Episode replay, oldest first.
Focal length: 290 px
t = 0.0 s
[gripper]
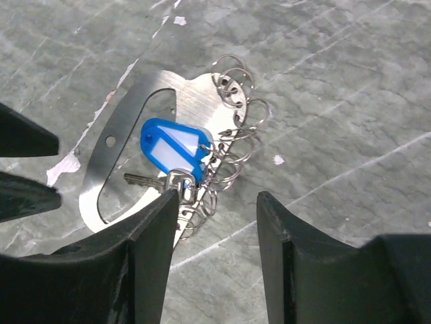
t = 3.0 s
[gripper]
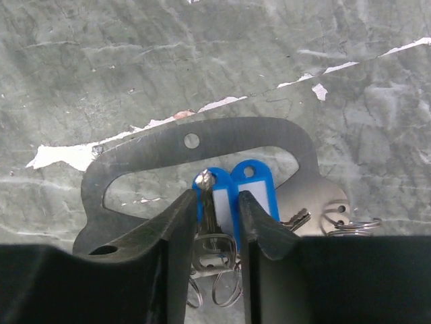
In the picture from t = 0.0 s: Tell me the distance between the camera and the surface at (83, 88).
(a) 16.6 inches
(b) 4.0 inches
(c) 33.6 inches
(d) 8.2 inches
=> d
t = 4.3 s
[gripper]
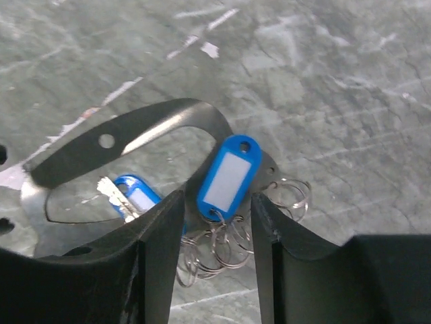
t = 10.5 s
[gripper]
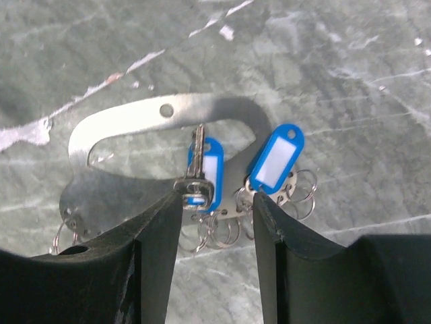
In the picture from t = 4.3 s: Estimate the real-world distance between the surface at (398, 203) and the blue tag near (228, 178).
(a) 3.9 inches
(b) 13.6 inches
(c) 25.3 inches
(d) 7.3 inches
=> a
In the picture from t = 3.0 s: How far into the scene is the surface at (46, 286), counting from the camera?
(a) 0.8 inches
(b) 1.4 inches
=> b
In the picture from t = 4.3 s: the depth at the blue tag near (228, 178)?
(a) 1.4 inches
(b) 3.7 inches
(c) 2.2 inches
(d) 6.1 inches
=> d
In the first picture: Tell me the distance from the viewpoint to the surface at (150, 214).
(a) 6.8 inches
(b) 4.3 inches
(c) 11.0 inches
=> b
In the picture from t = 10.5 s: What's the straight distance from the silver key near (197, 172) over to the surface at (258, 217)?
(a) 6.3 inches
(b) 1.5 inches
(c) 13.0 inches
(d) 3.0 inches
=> d
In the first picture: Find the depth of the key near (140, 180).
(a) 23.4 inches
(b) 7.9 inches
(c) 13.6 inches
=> b
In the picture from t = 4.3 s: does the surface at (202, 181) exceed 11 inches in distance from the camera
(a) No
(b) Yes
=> a
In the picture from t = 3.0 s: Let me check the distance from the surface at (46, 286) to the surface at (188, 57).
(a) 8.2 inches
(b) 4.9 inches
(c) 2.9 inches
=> b
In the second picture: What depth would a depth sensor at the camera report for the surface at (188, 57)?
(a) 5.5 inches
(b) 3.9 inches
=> a
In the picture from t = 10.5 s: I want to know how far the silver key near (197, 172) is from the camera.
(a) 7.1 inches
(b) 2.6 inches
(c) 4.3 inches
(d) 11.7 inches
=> a
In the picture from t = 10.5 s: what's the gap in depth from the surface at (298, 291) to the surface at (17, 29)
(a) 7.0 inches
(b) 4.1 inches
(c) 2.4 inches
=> b
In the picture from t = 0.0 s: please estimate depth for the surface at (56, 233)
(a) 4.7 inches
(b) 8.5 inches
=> b
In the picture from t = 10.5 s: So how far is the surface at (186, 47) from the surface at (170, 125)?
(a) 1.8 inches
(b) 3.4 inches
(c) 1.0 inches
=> a
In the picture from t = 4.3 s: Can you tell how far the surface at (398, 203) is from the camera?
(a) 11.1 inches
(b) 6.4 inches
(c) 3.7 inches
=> b
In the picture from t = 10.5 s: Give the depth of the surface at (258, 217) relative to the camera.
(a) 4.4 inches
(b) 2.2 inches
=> a
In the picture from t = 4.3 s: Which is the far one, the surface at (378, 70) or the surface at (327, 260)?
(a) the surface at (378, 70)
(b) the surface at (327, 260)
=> a
